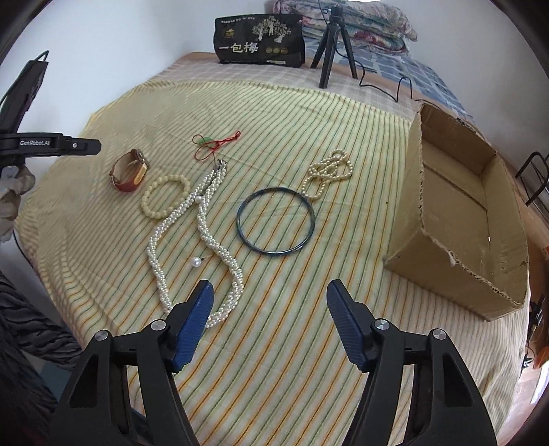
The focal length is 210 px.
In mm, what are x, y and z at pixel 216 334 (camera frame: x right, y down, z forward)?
(-40, 80, 140)

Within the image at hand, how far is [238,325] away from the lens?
14.4 centimetres

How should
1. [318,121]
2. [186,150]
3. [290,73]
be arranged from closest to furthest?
[186,150], [318,121], [290,73]

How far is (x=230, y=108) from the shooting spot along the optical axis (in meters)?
0.287

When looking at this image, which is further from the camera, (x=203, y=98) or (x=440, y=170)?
(x=203, y=98)

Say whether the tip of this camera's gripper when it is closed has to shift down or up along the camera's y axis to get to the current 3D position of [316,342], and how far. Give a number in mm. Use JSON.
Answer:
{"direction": "down", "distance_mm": 47}

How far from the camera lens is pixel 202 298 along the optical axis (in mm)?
98

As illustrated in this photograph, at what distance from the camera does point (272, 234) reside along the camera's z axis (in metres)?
0.180

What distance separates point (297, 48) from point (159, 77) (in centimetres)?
38.0

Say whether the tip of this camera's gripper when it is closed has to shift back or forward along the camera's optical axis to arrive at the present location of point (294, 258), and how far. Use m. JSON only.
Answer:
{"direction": "forward", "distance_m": 0.041}

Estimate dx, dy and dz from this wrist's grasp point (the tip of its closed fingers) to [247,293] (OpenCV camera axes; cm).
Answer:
(-1.9, 1.4, 2.7)

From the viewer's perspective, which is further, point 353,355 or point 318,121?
point 318,121

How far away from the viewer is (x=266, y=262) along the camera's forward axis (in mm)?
168

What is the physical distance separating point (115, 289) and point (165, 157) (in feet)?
0.556

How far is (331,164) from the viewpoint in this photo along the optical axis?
0.215 metres

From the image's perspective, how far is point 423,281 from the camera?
14.0cm

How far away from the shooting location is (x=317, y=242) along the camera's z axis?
177 mm

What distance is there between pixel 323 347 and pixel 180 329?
10.8 centimetres

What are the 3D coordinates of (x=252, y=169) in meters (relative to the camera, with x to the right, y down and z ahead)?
(-0.018, -0.061, 0.217)

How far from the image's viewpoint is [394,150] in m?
0.235

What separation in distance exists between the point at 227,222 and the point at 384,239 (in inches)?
5.72

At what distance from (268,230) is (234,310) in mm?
73

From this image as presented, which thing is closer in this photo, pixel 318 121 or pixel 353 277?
pixel 353 277

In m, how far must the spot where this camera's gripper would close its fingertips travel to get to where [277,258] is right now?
0.043

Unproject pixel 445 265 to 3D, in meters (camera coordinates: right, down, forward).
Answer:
(0.121, 0.026, 0.106)

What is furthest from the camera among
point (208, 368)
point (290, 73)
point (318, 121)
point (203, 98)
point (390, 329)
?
point (290, 73)

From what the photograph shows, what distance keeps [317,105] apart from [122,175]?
1.002ft
